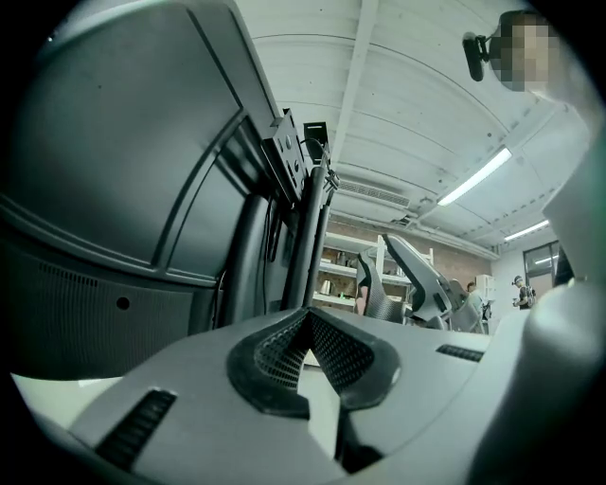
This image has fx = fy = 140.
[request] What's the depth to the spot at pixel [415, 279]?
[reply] About 12.4 cm
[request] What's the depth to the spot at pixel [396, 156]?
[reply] About 154.6 cm
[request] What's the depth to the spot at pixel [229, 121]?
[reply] About 19.9 cm
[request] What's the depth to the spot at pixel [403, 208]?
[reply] About 213.9 cm
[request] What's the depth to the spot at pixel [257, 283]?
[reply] About 29.1 cm
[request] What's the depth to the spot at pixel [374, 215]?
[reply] About 252.7 cm
